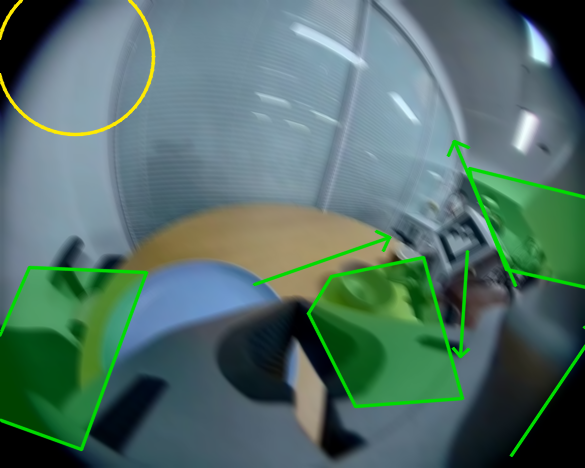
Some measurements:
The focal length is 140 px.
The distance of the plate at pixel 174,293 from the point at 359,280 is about 361 millimeters.
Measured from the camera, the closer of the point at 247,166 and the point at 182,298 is the point at 182,298.
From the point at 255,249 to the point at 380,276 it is 290 millimeters.
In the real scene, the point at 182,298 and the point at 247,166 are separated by 561 millimeters, point to point.
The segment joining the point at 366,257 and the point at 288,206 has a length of 414 millimeters.
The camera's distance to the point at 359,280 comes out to 283 millimeters.
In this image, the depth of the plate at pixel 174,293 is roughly 174 millimeters.
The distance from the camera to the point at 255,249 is 325 millimeters.
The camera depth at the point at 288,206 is 652 millimeters.
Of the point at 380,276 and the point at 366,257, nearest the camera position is the point at 380,276.
